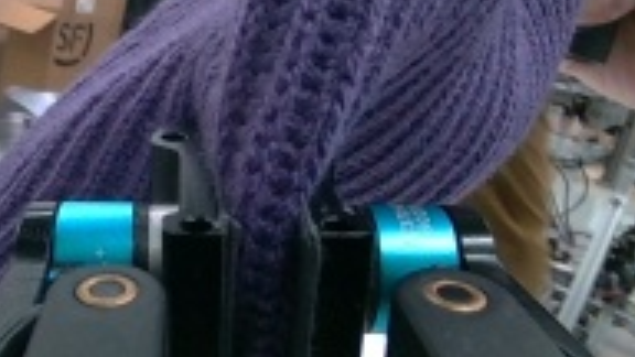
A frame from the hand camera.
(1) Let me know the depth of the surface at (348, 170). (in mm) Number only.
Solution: 130
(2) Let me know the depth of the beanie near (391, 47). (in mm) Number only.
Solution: 94
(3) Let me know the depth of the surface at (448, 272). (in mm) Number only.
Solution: 85
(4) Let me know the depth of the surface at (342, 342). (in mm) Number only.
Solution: 91
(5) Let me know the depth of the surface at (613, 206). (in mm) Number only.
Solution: 2732
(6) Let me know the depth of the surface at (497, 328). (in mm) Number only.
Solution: 75
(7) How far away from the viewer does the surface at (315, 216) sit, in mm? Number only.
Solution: 93
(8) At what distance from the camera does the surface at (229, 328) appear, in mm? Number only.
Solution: 92
